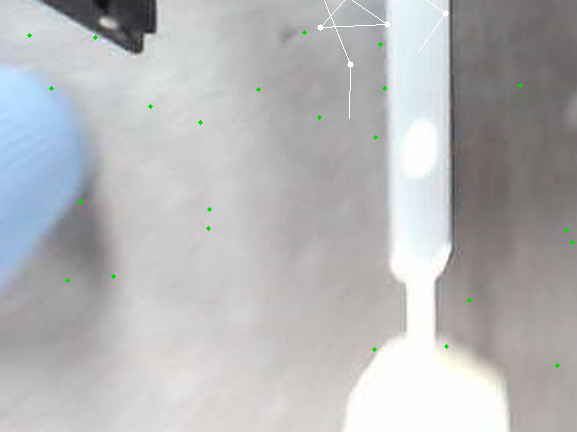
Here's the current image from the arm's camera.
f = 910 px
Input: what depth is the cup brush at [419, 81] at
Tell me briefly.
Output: Maybe 28.7 cm.
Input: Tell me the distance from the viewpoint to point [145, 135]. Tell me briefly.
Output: Roughly 32.3 cm from the viewpoint.
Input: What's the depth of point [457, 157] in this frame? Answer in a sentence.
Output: The camera is 29.4 cm from point [457, 157].
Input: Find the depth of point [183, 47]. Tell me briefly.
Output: Close to 30.6 cm.
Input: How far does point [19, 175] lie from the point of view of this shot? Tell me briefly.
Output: 28.2 cm or so.
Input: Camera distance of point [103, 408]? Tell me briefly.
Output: About 37.6 cm from the camera.
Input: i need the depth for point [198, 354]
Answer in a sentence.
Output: It's roughly 35.4 cm from the lens.
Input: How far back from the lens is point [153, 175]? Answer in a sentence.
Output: Its depth is about 32.8 cm.
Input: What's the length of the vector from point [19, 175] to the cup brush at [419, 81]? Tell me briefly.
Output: Roughly 12.4 cm in a straight line.
